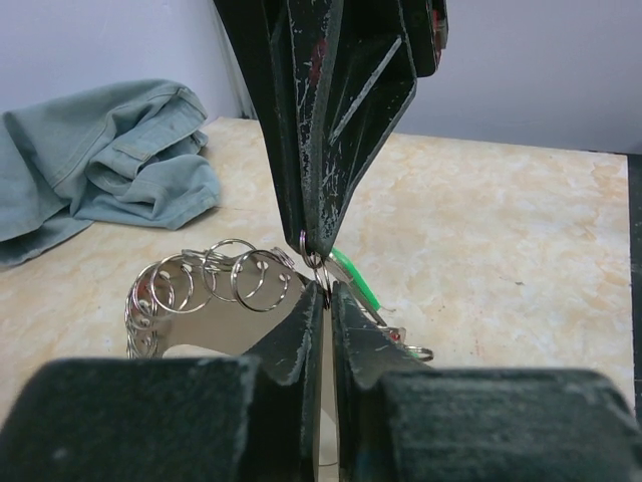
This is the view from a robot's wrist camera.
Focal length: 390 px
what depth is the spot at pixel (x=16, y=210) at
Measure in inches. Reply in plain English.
From the viewpoint of this photo, the spot at pixel (x=16, y=210) is 18.4 inches away.
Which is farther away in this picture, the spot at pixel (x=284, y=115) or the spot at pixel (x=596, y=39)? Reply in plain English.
Between the spot at pixel (x=596, y=39) and the spot at pixel (x=284, y=115), the one that lies farther from the camera is the spot at pixel (x=596, y=39).
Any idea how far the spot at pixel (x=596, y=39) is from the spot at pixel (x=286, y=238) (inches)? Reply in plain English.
The estimated distance from the spot at pixel (x=286, y=238) to the spot at pixel (x=596, y=39) is 23.1 inches.
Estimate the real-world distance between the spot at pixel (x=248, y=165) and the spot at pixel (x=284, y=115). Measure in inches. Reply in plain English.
From the spot at pixel (x=248, y=165) to the spot at pixel (x=284, y=115) it is 20.5 inches.
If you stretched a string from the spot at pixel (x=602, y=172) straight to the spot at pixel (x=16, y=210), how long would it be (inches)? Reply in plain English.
From the spot at pixel (x=602, y=172) to the spot at pixel (x=16, y=210) it is 28.2 inches.
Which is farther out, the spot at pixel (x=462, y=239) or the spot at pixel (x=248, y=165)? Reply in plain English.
Between the spot at pixel (x=248, y=165) and the spot at pixel (x=462, y=239), the one that lies farther from the camera is the spot at pixel (x=248, y=165).
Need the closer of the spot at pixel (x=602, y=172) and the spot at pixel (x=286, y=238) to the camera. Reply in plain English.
Between the spot at pixel (x=602, y=172) and the spot at pixel (x=286, y=238), the lens is nearest to the spot at pixel (x=286, y=238).
